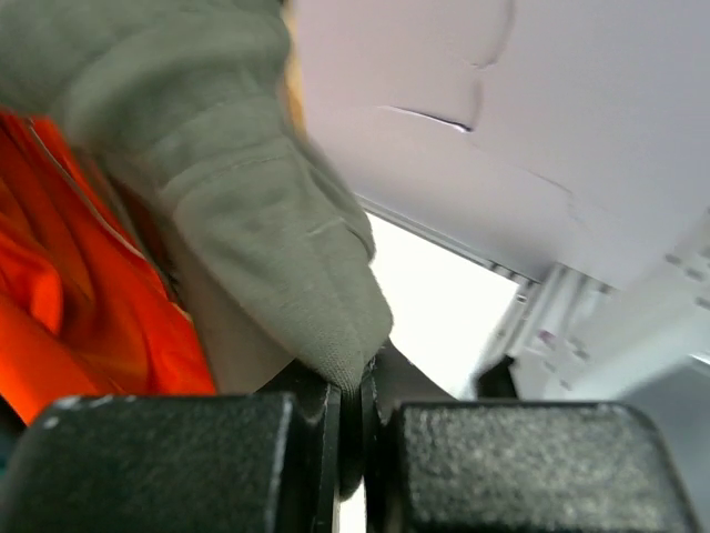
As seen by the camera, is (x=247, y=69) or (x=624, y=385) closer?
(x=247, y=69)

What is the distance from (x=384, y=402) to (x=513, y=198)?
1.969 ft

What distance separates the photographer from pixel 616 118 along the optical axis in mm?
475

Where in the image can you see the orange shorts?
(67,299)

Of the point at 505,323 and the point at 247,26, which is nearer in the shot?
the point at 247,26

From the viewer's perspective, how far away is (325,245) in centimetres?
12.7

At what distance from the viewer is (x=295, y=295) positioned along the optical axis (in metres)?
0.113

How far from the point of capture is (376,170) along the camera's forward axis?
29.21 inches

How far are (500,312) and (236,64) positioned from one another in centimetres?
50.7

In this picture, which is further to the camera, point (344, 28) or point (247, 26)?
point (344, 28)

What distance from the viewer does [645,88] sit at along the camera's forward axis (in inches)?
17.39

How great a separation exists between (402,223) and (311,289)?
0.621 m

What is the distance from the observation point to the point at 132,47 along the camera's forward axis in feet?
0.533

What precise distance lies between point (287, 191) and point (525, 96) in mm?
482

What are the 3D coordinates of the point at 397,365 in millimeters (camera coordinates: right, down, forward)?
(10, 22, 94)

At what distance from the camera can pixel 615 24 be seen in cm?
42.5

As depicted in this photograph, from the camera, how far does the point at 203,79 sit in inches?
6.56

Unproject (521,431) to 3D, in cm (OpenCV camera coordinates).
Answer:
(1.3, 1.2, 3.1)
